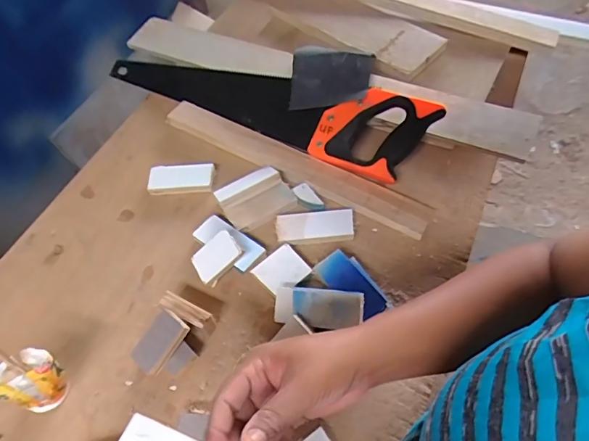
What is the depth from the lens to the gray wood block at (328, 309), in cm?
46.0
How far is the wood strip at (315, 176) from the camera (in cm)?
60.4
